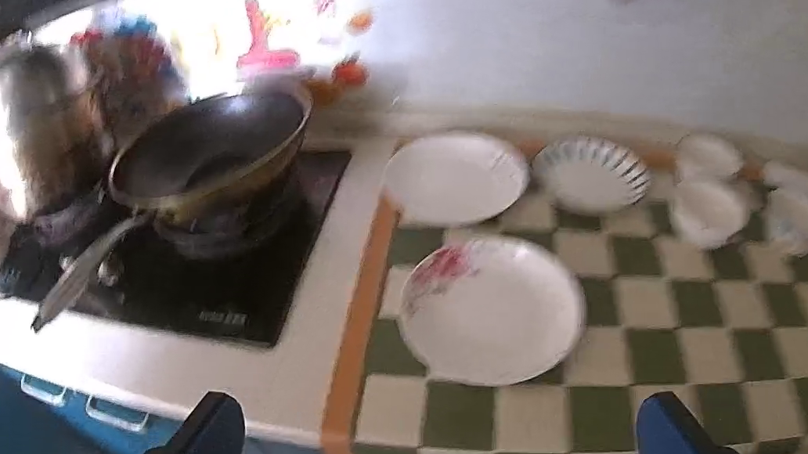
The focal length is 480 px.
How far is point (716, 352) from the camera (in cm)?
49.1
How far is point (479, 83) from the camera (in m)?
0.740
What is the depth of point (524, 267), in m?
0.576
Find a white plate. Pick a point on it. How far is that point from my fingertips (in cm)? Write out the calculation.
Where the fingertips would meet: pixel (441, 381), depth ≈ 13.1 cm
White plate: pixel (493, 311), depth ≈ 54.4 cm
Ahead = object depth − fingertip depth = 54.4 − 13.1 = 41.3 cm
Right of the fingertips ≈ 5.9 cm
Down from the fingertips ≈ 2.7 cm
Total distance = √(ahead² + right² + down²) = √(41.3² + 5.9² + 2.7²) = 41.8 cm
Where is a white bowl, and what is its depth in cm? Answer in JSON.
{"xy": [706, 208], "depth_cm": 63.1}
